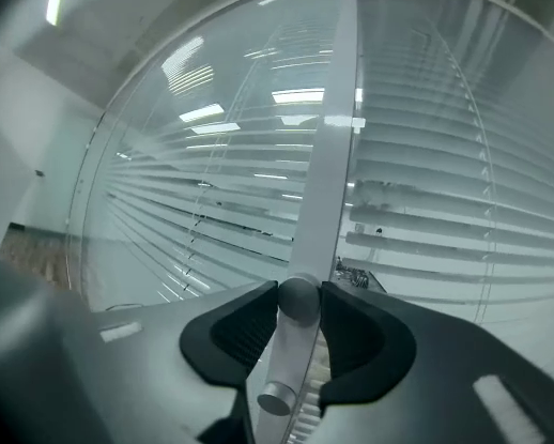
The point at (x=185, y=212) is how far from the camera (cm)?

It's 23.0 cm away.

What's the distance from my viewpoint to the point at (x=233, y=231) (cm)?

The camera is 18.9 cm from the point at (x=233, y=231).

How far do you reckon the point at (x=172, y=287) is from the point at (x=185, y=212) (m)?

roughly 0.115 m

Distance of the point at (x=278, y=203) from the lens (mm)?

Looks like 169 mm.

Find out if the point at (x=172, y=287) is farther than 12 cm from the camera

yes

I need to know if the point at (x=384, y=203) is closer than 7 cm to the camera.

no

